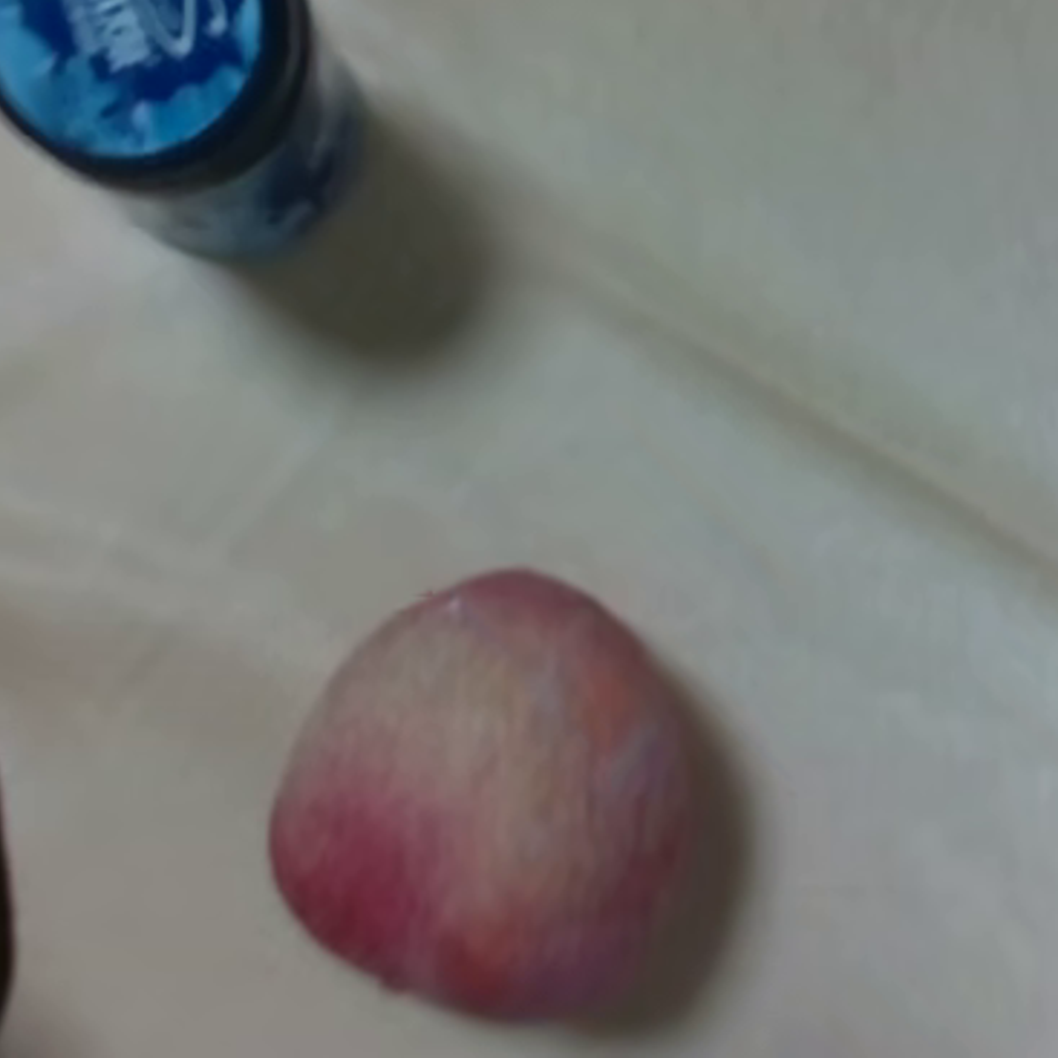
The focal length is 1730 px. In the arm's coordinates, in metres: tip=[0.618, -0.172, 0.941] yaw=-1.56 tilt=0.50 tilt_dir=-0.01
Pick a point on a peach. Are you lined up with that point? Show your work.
Peach: at (488, 794)
Going straight down, the gripper lands at: (629, 673)
Offset right in the image ≈ -0.022 m
Offset up in the image ≈ -0.017 m
Image right, in the arm's axes = (cos(yaw), sin(yaw)) = (cos(-1.56), sin(-1.56)) = (0.011, -1.000)
Image up, in the arm's axes = (-sin(yaw), cos(yaw)) = (1.000, 0.011)
Move = offset right × image right + offset up × image up = -0.022 × (0.011, -1.000) + (-0.017) × (1.000, 0.011) = (-0.017, 0.022) m
Goal = tip + move = (0.618, -0.172) + (-0.017, 0.022) = (0.601, -0.150) m
Length of the move = √((-0.017)² + 0.022²) = 0.028 m
Lined up (within 0.02 m)? 0.028 ≥ 0.02, so no
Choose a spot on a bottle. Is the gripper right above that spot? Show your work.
Bottle: at (145, 24)
Going straight down, the gripper lands at: (629, 673)
Offset right in the image ≈ -0.070 m
Offset up in the image ≈ 0.096 m
Image right, in the arm's axes = (cos(yaw), sin(yaw)) = (cos(-1.56), sin(-1.56)) = (0.011, -1.000)
Image up, in the arm's axes = (-sin(yaw), cos(yaw)) = (1.000, 0.011)
Move = offset right × image right + offset up × image up = -0.070 × (0.011, -1.000) + 0.096 × (1.000, 0.011) = (0.095, 0.071) m
Goal = tip + move = (0.618, -0.172) + (0.095, 0.071) = (0.713, -0.101) m
Length of the move = √(0.095² + 0.071²) = 0.119 m
Lined up (within 0.02 m)? 0.119 ≥ 0.02, so no
